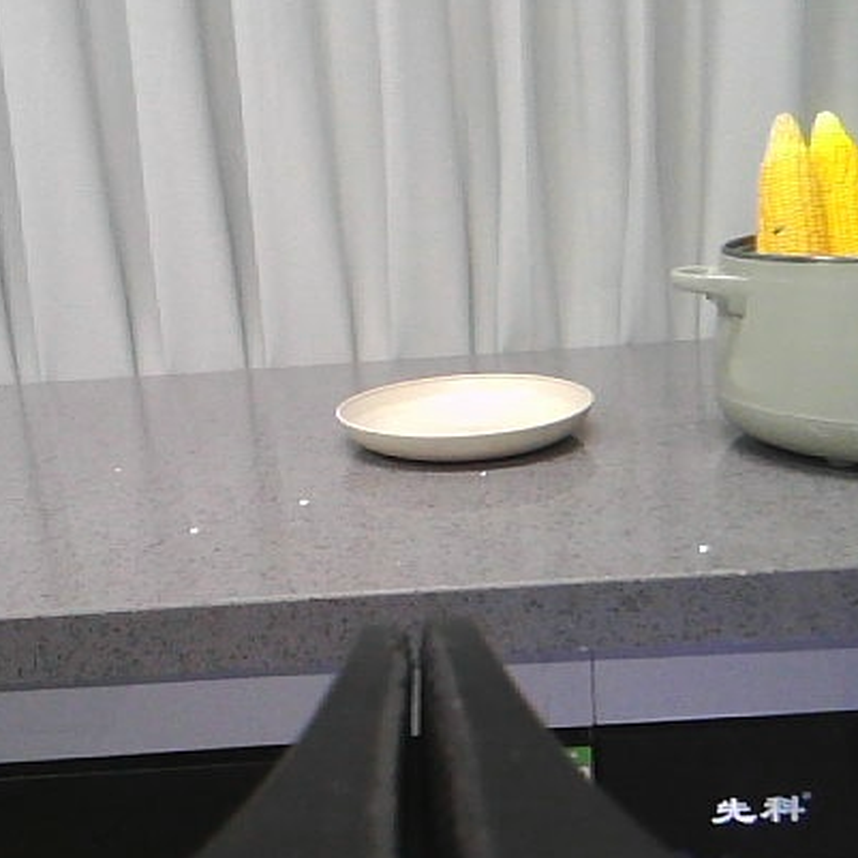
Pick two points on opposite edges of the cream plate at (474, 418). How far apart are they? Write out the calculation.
True size: about 18.3 cm
Edges: (339, 418), (583, 418)
Size in pixels = 583 - 339 = 244 px
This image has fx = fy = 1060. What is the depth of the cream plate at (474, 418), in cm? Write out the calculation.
Distance from the camera = focal length * true size / size in pixels = 1060 * 18.3 / 244 = 79.5 cm
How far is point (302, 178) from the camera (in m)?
1.102
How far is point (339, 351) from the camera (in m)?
1.149
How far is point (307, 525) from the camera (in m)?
0.640
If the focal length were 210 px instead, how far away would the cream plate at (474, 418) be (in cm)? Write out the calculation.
Distance from the camera = focal length * true size / size in pixels = 210 * 18.3 / 244 = 15.8 cm
